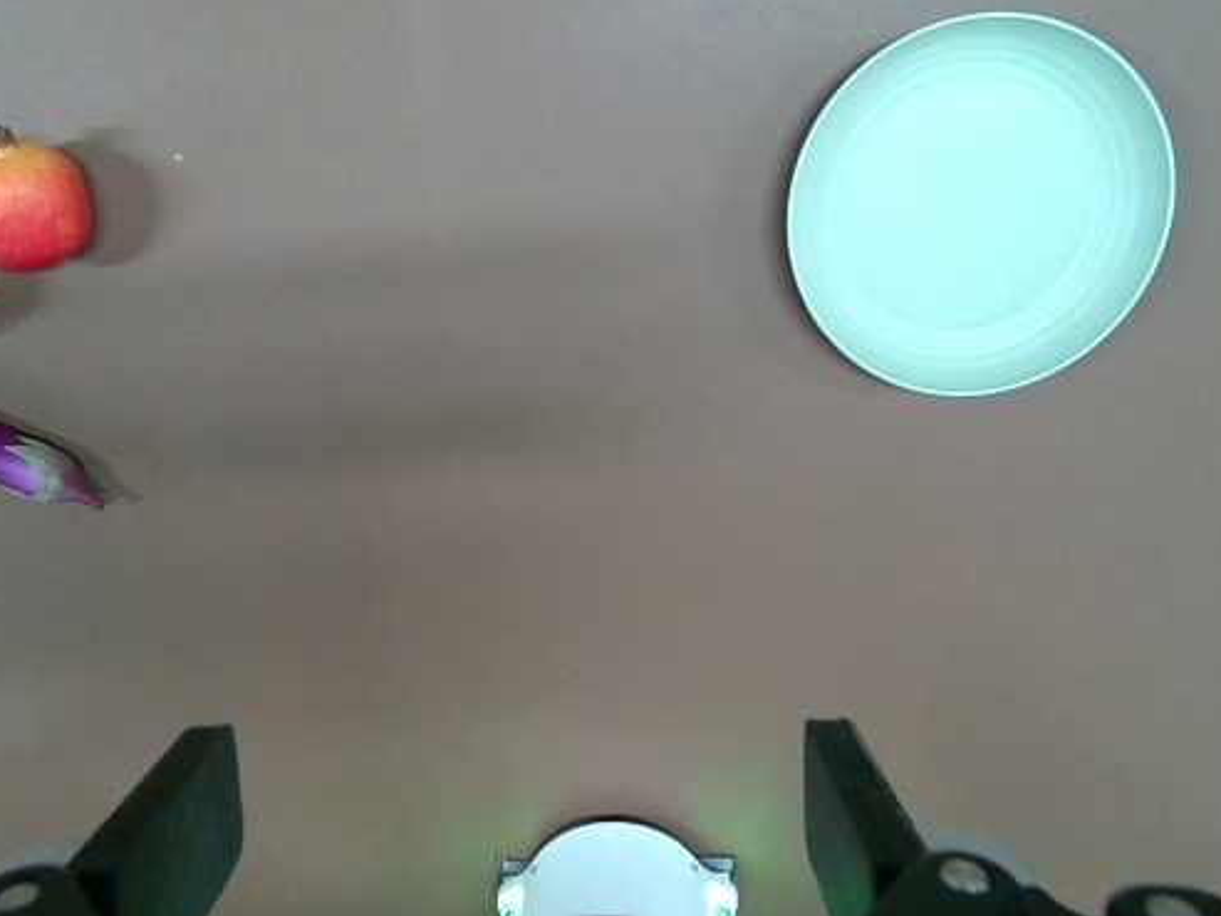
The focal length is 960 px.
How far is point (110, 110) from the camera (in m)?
0.600
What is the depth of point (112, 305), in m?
0.639
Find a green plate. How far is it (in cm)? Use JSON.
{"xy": [984, 186], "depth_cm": 57.8}
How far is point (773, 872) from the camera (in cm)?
74.4
